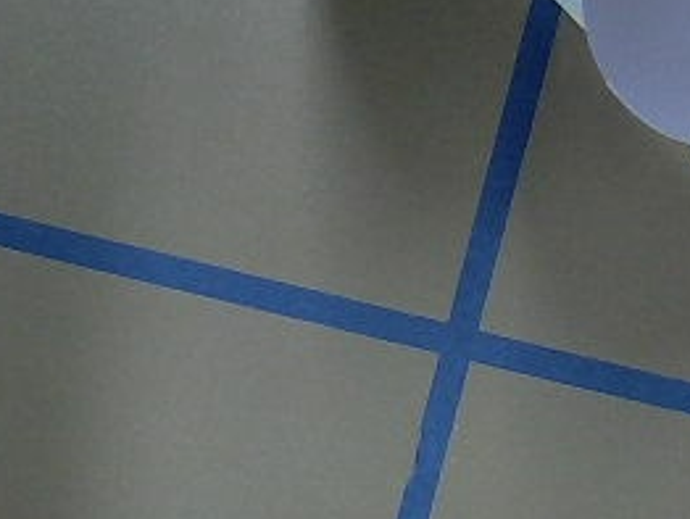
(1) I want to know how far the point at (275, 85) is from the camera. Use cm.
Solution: 37.9
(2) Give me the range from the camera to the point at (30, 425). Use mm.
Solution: 369
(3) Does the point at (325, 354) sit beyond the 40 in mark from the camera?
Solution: No
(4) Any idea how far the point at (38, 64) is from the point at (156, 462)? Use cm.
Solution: 12.7
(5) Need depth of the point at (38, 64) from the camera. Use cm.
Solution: 37.2
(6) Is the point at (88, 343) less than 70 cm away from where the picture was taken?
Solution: Yes
